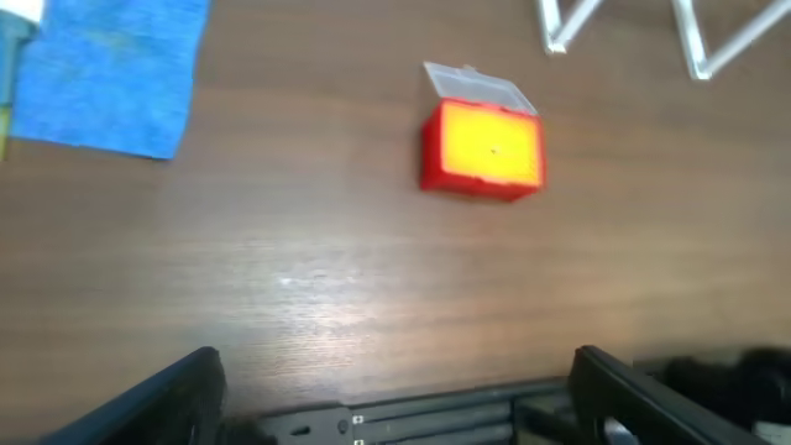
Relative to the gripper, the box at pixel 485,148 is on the right.
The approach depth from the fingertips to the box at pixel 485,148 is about 13.7 in.
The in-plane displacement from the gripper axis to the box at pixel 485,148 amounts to 3.2 in to the right and 1.7 in down.
